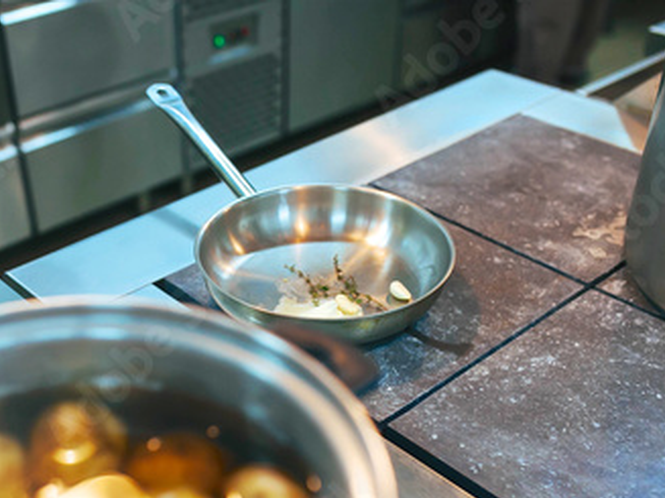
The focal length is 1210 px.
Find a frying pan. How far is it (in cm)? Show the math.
Pixel: (314, 242)
Opposite edges: (147, 92), (440, 291)
Size in the image = √((440 − 147)² + (291 − 92)²) = 354 px
Real size ≈ 30.3 cm
Depth = focal length × real size ÷ size in the image = 1210 × 30.3 ÷ 354 = 103.6 cm
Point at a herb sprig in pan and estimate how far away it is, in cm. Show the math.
Pixel: (338, 287)
Opposite edges: (285, 267), (387, 305)
Size in the image = √((387 − 285)² + (305 − 267)²) = 109 px
Real size ≈ 9.1 cm
Depth = focal length × real size ÷ size in the image = 1210 × 9.1 ÷ 109 = 101.0 cm
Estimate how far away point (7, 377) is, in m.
0.727
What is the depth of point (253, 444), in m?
0.708
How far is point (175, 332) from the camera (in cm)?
71.3
